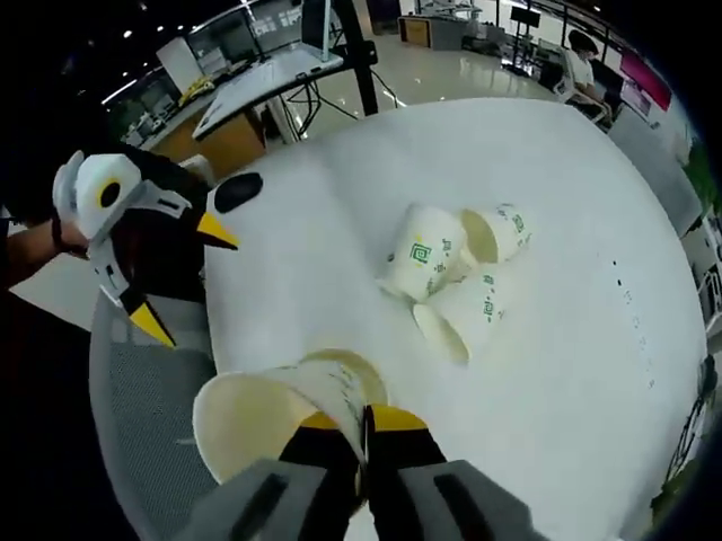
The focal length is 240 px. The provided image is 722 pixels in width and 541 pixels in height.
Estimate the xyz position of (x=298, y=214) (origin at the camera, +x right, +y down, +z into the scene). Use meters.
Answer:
(-0.091, -0.108, 0.319)

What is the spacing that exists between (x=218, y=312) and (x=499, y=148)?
53.5cm

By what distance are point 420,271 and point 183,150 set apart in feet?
5.91

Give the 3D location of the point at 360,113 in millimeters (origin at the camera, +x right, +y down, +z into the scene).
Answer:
(-13, -1472, 1568)

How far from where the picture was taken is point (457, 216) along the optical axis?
212 millimetres

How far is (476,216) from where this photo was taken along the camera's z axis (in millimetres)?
201

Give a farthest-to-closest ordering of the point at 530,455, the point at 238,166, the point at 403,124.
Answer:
the point at 238,166 → the point at 403,124 → the point at 530,455

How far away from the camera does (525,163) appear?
0.984ft

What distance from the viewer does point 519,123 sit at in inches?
13.63

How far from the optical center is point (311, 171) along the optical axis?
0.35 meters

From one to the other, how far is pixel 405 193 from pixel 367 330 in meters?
0.19

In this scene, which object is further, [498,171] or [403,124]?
[403,124]

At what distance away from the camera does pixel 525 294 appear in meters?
0.23

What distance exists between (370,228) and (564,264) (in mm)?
275

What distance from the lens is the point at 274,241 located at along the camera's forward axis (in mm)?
309

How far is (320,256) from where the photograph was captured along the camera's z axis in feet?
0.94

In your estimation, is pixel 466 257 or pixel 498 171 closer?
pixel 466 257
